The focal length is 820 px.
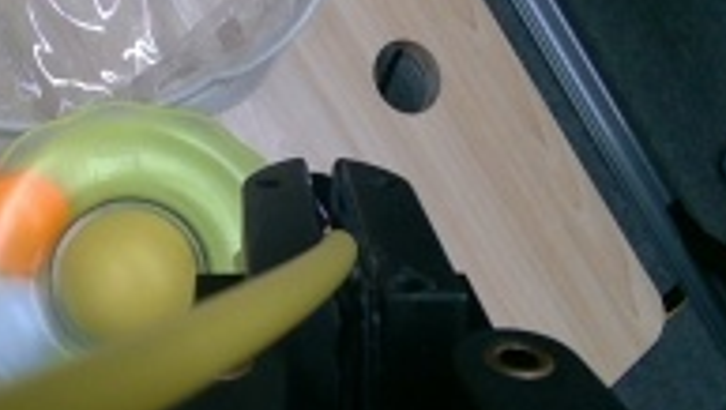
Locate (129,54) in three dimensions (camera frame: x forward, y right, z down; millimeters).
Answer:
(448, -132, -85)

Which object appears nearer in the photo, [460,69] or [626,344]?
[460,69]

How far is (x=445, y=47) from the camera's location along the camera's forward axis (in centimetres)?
54.9

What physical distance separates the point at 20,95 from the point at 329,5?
0.199 meters

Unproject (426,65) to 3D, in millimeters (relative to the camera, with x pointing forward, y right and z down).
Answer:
(547, 41, -92)

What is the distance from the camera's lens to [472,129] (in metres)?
0.551

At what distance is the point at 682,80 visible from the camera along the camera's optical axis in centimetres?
154.3

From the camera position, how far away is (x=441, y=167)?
536mm

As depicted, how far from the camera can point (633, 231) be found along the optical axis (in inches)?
57.41

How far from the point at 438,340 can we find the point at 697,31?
164.1 cm

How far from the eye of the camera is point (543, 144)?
1.892 feet

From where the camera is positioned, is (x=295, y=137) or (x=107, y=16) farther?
(x=295, y=137)

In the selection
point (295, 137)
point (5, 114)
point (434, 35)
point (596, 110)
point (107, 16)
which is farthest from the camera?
point (596, 110)

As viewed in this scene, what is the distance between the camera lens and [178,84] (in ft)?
1.504

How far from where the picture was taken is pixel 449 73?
0.548 meters

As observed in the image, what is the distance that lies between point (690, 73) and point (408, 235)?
5.214ft

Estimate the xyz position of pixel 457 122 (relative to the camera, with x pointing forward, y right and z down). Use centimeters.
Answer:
(54.6, 6.0, -5.5)

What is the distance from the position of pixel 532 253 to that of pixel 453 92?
0.119 metres

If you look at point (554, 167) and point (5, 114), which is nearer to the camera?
point (5, 114)

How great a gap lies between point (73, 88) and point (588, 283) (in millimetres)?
363

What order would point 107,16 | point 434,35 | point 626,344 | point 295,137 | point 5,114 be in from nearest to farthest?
point 5,114
point 107,16
point 295,137
point 434,35
point 626,344

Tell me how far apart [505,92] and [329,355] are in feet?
1.653

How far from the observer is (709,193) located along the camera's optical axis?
5.050ft
